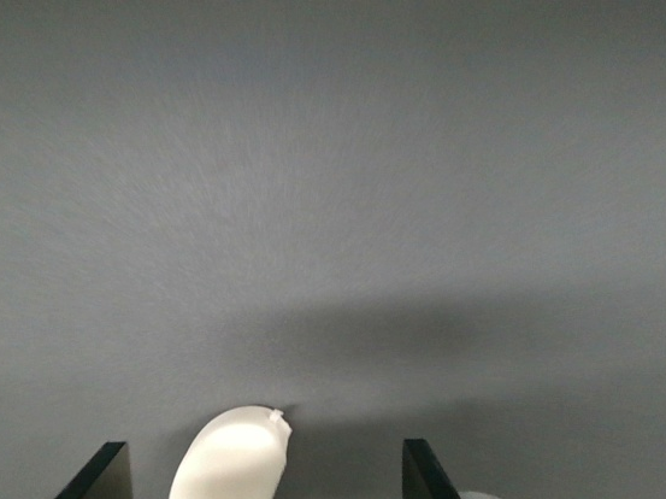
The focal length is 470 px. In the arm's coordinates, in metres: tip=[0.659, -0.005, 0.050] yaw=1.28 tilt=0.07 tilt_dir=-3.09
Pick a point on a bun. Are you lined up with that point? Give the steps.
Bun: pixel (228, 489)
Spot straight below the gripper: (276, 436)
Offset right in the picture ≈ -0.020 m
Offset up in the picture ≈ -0.018 m
Picture right, in the arm's axes = (cos(yaw), sin(yaw)) = (cos(1.28), sin(1.28)) = (0.287, 0.958)
Picture up, in the arm's axes = (-sin(yaw), cos(yaw)) = (-0.958, 0.287)
Move = offset right · picture right + offset up · picture up = -0.020 · (0.287, 0.958) + (-0.018) · (-0.958, 0.287) = (0.012, -0.024) m
New position = tip + move = (0.659, -0.005) + (0.012, -0.024) = (0.671, -0.029) m
Length of the move = √(0.012² + (-0.024)²) = 0.027 m
Lined up (within 0.02 m)? 0.027 ≥ 0.02, so no
